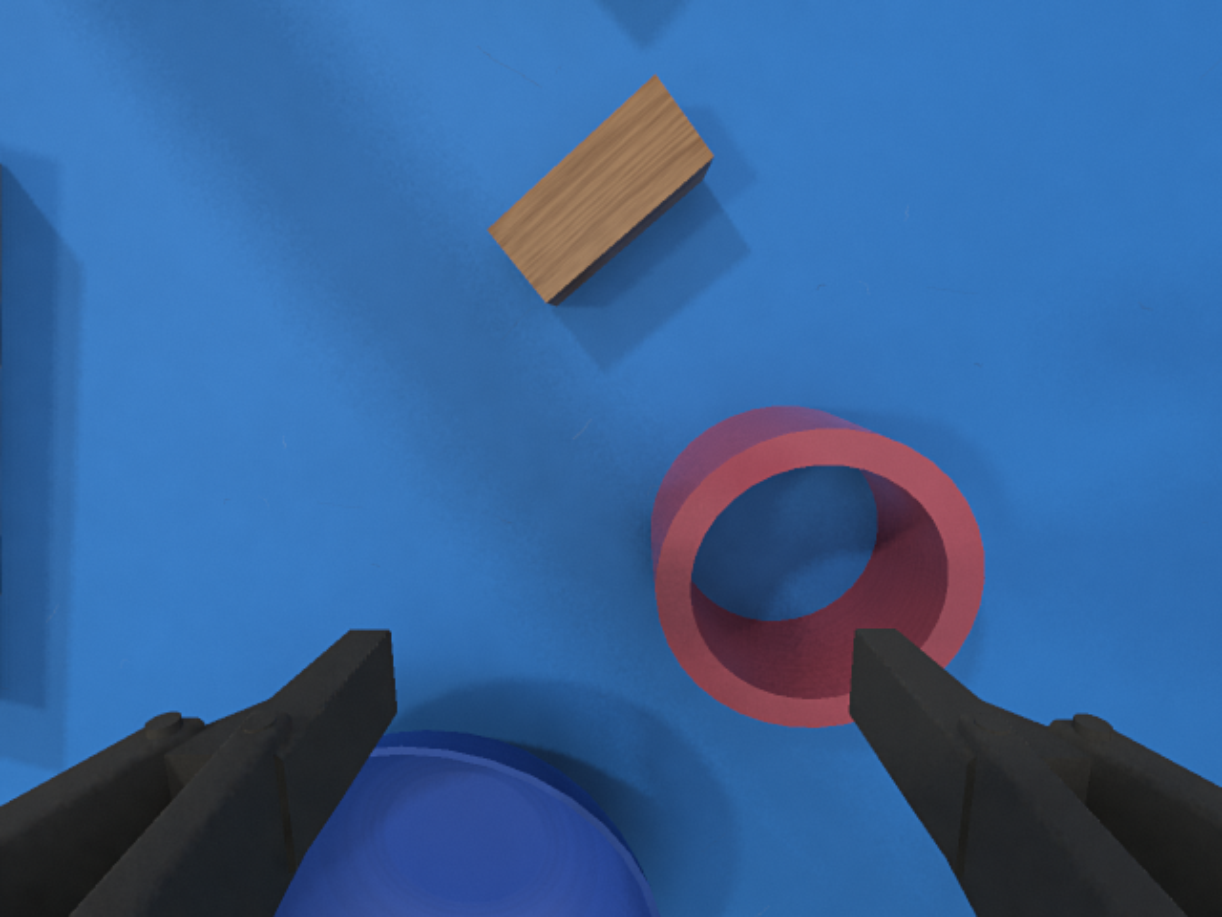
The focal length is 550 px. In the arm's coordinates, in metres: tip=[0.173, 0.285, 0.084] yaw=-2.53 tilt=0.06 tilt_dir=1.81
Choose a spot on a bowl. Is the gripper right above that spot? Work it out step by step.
Bowl: pixel (466, 839)
Spot straight below the gripper: (625, 525)
Gap right in the picture ≈ -0.071 m
Gap up in the picture ≈ -0.147 m
Picture right, in the arm's axes = (cos(yaw), sin(yaw)) = (cos(-2.53), sin(-2.53)) = (-0.819, -0.574)
Picture up, in the arm's axes = (-sin(yaw), cos(yaw)) = (0.574, -0.819)
Move = gap right × picture right + gap up × picture up = -0.071 × (-0.819, -0.574) + (-0.147) × (0.574, -0.819) = (-0.026, 0.161) m
Goal = tip + move = (0.173, 0.285) + (-0.026, 0.161) = (0.147, 0.446) m
Distance to move = √((-0.026)² + 0.161²) = 0.163 m
Lined up (within 0.02 m)? 0.163 ≥ 0.02, so no
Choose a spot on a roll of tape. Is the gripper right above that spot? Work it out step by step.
Roll of tape: pixel (892, 589)
Spot straight below the gripper: (625, 525)
Gap right in the picture ≈ 0.093 m
Gap up in the picture ≈ -0.015 m
Picture right, in the arm's axes = (cos(yaw), sin(yaw)) = (cos(-2.53), sin(-2.53)) = (-0.819, -0.574)
Picture up, in the arm's axes = (-sin(yaw), cos(yaw)) = (0.574, -0.819)
Move = gap right × picture right + gap up × picture up = 0.093 × (-0.819, -0.574) + (-0.015) × (0.574, -0.819) = (-0.085, -0.041) m
Goal = tip + move = (0.173, 0.285) + (-0.085, -0.041) = (0.088, 0.244) m
Distance to move = √((-0.085)² + (-0.041)²) = 0.094 m
Lined up (within 0.02 m)? 0.094 ≥ 0.02, so no
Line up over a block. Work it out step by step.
Block: pixel (604, 193)
Spot straight below the gripper: (625, 525)
Gap right in the picture ≈ -0.006 m
Gap up in the picture ≈ 0.113 m
Picture right, in the arm's axes = (cos(yaw), sin(yaw)) = (cos(-2.53), sin(-2.53)) = (-0.819, -0.574)
Picture up, in the arm's axes = (-sin(yaw), cos(yaw)) = (0.574, -0.819)
Move = gap right × picture right + gap up × picture up = -0.006 × (-0.819, -0.574) + 0.113 × (0.574, -0.819) = (0.070, -0.089) m
Goal = tip + move = (0.173, 0.285) + (0.070, -0.089) = (0.243, 0.196) m
Distance to move = √(0.070² + (-0.089)²) = 0.113 m
Lined up before moving (within 0.02 m)? 0.113 ≥ 0.02, so no
